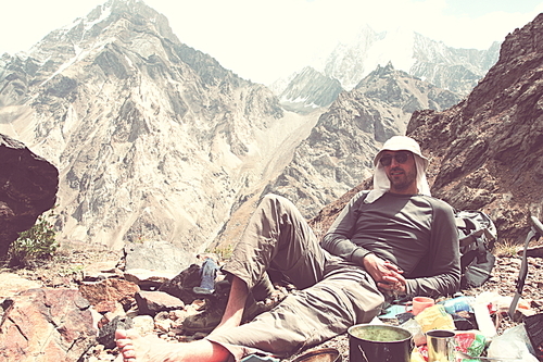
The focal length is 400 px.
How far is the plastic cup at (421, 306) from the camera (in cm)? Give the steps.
Edges: (411, 312), (433, 298)
Actual size ≈ 21.2 cm
Size in the image = sqrt((433 - 411)^2 + (312 - 298)^2) = 26 px
Depth = focal length * actual size / size in the image = 400 * 21.2 / 26 = 326.2 cm
